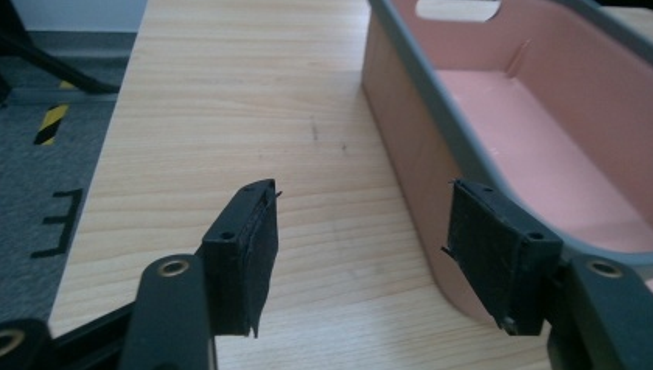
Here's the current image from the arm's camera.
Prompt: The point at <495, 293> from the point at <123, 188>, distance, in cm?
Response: 21.5

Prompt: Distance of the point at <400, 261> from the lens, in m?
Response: 0.202

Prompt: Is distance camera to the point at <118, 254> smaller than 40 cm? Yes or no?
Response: Yes

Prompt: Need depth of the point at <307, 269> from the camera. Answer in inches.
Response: 7.5

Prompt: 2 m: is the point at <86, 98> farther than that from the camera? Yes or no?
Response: No

